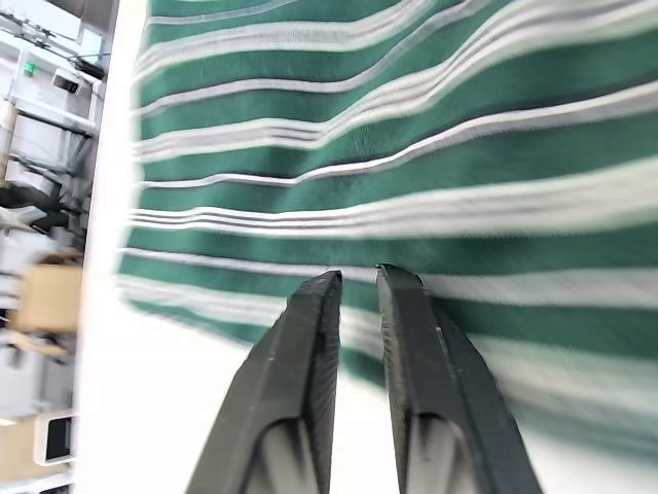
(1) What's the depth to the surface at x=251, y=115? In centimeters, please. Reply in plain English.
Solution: The estimated depth of the surface at x=251, y=115 from the camera is 13.7cm.
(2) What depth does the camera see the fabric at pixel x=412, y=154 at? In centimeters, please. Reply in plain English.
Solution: From the lens, the fabric at pixel x=412, y=154 is about 9.2cm away.
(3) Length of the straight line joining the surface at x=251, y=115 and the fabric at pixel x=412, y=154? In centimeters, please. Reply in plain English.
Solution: As the crow flies, the surface at x=251, y=115 to the fabric at pixel x=412, y=154 is 8.2cm.
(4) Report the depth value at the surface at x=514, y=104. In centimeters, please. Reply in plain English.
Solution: The surface at x=514, y=104 lies at roughly 7.4cm from the camera.
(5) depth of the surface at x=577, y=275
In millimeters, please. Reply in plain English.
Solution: The depth of the surface at x=577, y=275 is 72mm.
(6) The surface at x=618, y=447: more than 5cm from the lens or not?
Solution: yep
